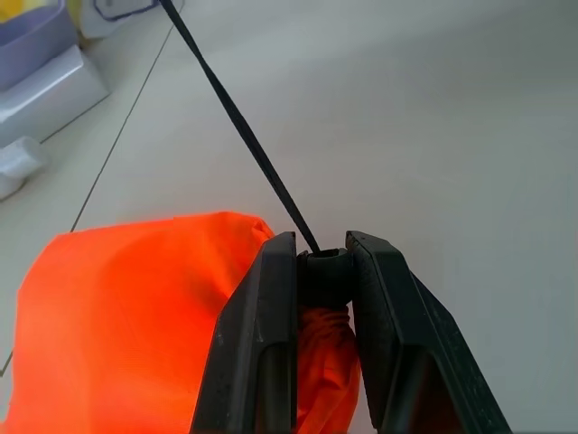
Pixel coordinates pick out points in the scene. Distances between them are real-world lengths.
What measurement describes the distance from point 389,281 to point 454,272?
0.219 ft

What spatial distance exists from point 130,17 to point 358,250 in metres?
0.474

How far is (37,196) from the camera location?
0.896ft

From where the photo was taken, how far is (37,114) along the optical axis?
0.334 metres

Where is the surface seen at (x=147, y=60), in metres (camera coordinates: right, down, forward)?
(-0.134, -0.154, 0.340)

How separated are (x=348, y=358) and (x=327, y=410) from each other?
12 millimetres

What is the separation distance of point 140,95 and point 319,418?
304mm

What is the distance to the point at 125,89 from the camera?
1.057 ft

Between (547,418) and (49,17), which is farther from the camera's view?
(49,17)

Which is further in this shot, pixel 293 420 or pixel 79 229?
pixel 79 229

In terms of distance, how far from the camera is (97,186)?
249mm

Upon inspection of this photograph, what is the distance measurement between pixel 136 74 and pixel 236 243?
285 millimetres

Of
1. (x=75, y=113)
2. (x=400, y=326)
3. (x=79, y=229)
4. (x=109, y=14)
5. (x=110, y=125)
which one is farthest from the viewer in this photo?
(x=109, y=14)

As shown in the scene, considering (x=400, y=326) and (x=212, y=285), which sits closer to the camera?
(x=400, y=326)

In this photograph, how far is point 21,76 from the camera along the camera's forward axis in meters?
0.369

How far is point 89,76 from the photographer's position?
13.44 inches

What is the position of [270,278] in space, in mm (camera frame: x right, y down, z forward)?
(-3, 11, 70)

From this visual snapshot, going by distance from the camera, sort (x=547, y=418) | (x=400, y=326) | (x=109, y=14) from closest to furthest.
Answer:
(x=400, y=326)
(x=547, y=418)
(x=109, y=14)

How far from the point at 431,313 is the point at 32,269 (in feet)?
0.555

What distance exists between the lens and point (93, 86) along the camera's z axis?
1.140ft

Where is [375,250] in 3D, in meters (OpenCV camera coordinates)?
(0.020, 0.007, 0.081)

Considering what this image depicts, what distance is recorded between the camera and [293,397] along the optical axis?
0.200 ft

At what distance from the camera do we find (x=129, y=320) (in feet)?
0.361
